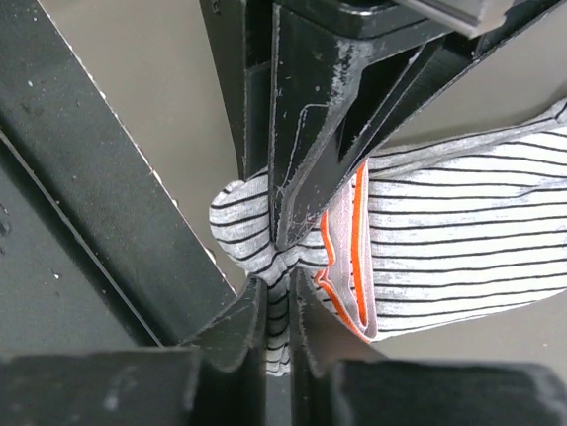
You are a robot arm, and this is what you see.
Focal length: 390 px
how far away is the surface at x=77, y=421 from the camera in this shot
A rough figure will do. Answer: 1 in
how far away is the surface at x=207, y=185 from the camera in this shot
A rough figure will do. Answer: 6 in
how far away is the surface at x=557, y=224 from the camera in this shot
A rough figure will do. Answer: 7 in
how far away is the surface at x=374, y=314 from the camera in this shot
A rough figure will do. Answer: 6 in
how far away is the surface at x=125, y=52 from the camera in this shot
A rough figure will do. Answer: 6 in
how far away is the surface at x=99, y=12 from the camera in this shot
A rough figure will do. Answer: 5 in
